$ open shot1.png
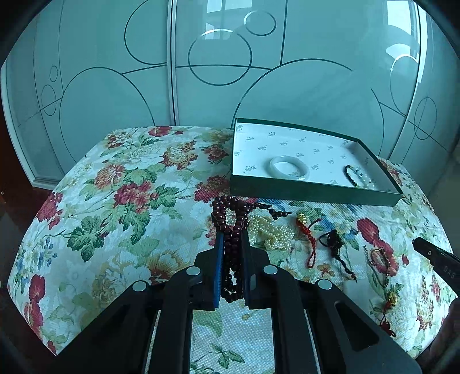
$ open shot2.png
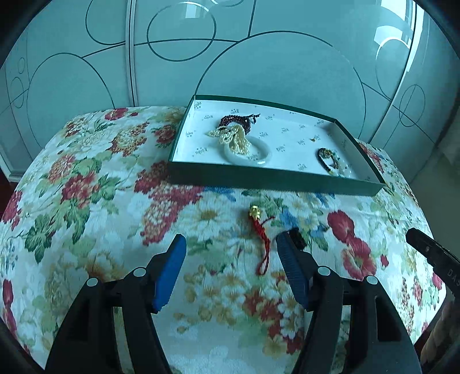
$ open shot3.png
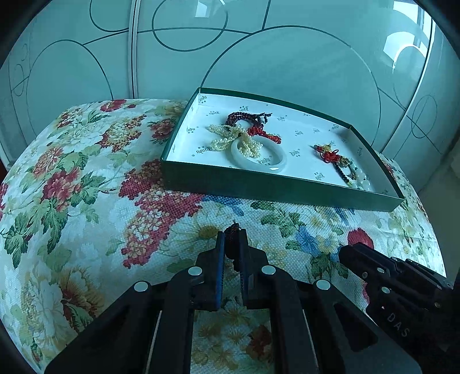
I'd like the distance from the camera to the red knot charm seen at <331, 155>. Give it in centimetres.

about 23.3 cm

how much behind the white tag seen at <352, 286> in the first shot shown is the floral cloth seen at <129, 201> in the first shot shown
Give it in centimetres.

about 8.0 cm

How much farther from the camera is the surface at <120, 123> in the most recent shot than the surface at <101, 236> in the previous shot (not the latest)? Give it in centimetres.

8.3 cm

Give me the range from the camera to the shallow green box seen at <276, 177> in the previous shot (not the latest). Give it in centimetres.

about 19.4 cm

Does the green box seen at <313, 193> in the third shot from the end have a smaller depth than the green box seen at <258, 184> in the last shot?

nope

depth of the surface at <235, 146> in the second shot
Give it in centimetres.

about 23.9 cm

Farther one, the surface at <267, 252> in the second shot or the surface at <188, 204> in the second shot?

the surface at <188, 204> in the second shot

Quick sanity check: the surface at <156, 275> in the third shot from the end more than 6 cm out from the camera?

yep

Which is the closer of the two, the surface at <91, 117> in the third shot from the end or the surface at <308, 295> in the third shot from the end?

the surface at <308, 295> in the third shot from the end

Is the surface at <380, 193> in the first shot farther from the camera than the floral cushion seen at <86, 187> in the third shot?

yep

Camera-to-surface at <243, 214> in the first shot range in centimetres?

about 13.2 cm

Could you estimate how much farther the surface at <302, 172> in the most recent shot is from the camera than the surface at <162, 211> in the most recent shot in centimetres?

about 6.7 cm

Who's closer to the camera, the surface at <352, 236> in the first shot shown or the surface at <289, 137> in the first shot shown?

the surface at <352, 236> in the first shot shown

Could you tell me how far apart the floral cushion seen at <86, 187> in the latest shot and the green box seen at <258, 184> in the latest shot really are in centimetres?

about 17.7 cm

